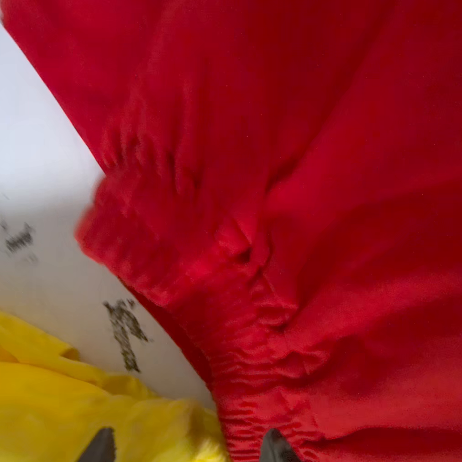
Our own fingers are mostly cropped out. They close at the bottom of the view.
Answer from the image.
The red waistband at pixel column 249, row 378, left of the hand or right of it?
Right
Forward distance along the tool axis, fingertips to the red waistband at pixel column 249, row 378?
0.041 m
